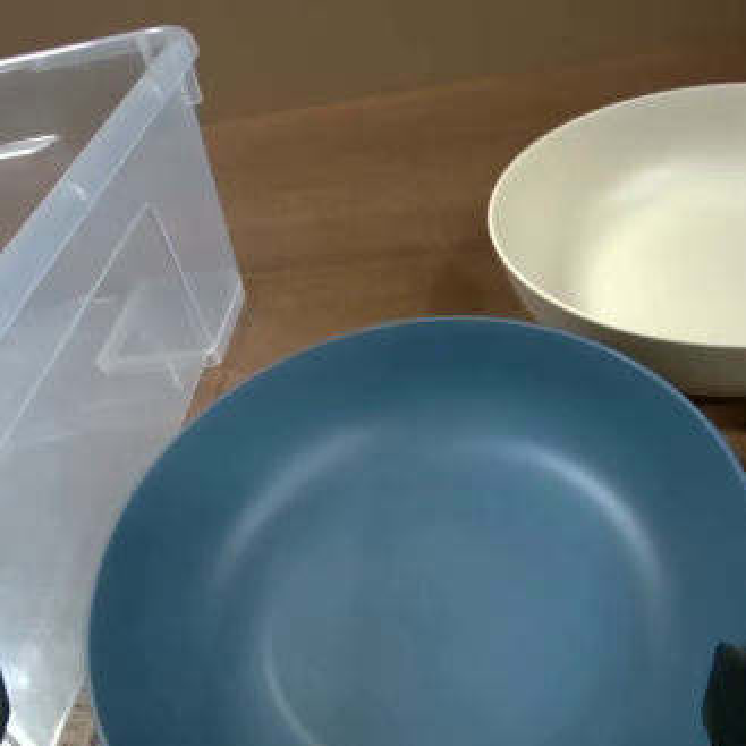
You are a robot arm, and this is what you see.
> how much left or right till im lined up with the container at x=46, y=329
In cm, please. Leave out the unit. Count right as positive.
-10.6
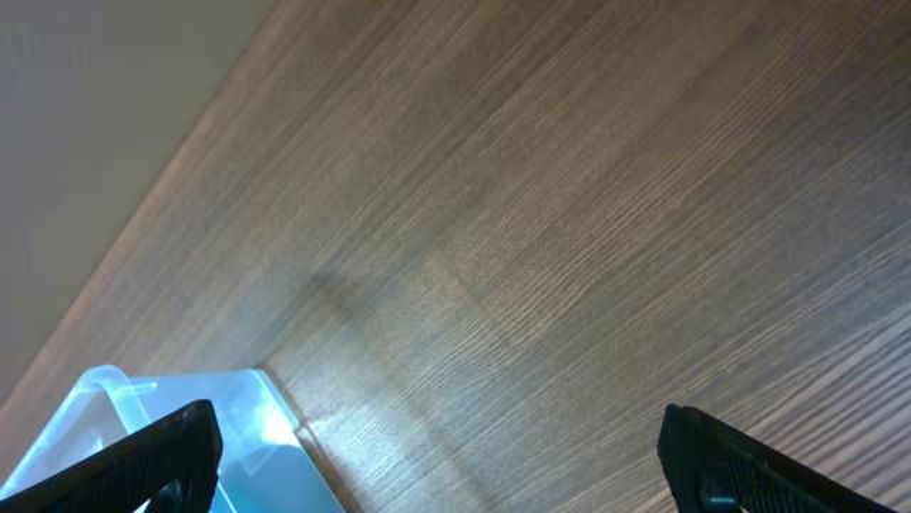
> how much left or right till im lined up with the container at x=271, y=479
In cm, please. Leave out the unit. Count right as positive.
-13.6
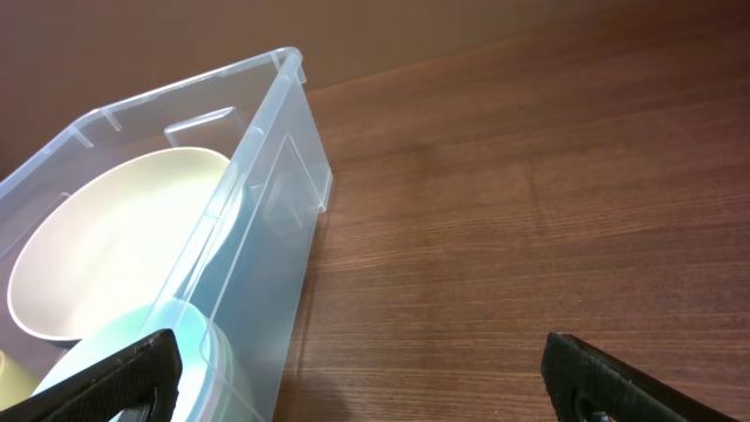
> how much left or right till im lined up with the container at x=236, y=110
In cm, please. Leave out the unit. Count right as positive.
-14.3
